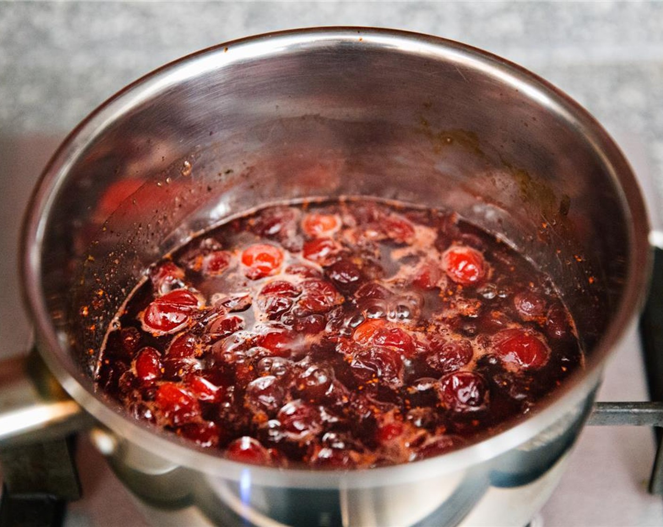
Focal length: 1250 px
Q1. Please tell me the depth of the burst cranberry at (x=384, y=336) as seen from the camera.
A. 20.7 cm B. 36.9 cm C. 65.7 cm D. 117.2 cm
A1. B

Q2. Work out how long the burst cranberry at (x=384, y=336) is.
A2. 1.8 cm

